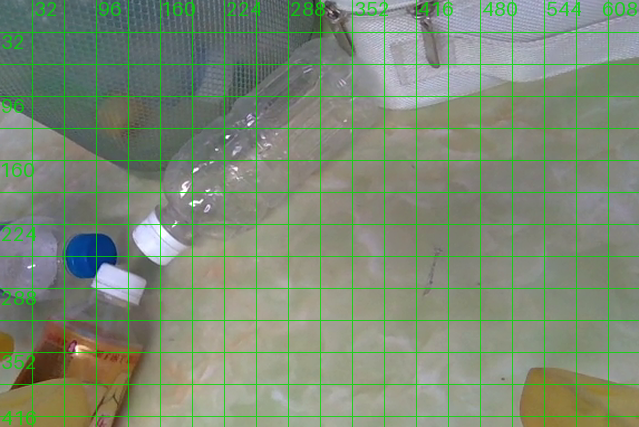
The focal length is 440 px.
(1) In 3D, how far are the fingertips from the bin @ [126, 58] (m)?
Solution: approx. 0.192 meters
